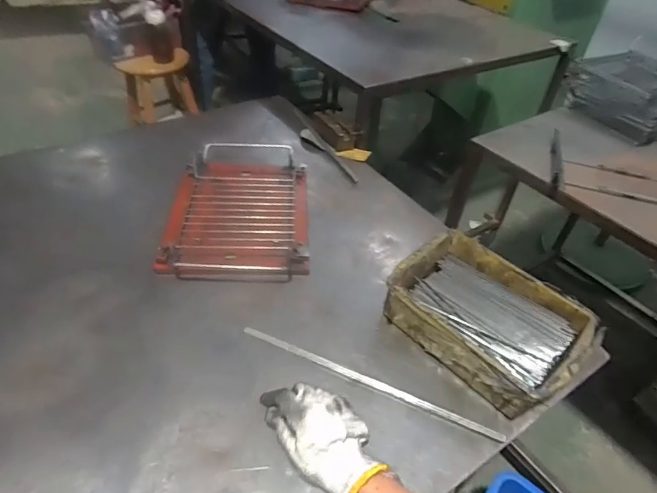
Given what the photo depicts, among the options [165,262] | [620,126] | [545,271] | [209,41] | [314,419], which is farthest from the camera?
[209,41]

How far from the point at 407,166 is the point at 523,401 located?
6.091ft

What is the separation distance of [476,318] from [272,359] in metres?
0.288

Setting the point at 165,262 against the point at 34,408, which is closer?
the point at 34,408

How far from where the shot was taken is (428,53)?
3.645 feet

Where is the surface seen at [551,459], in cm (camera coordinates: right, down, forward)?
(62.0, 59.4, 121.8)

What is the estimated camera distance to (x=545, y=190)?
810 millimetres

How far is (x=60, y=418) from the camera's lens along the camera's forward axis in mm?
509

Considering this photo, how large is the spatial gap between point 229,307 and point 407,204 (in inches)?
17.17

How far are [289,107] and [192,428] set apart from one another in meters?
0.820

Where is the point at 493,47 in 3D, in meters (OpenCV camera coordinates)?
(0.419, -0.506, 1.110)

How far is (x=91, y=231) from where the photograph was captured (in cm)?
76.3

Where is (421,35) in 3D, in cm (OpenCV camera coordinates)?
(25.5, -57.6, 119.6)

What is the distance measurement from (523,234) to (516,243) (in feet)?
0.156

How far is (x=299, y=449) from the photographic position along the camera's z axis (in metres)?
0.469

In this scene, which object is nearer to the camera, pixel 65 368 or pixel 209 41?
pixel 65 368

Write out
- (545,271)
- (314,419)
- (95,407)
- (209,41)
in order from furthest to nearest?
(209,41) > (545,271) > (95,407) > (314,419)

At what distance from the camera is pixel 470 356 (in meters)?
0.546

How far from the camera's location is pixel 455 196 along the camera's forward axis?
0.980 meters

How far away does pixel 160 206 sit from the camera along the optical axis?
858 mm

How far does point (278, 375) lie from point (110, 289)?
291mm

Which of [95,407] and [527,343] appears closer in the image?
[95,407]

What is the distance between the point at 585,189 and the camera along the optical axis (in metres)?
0.788
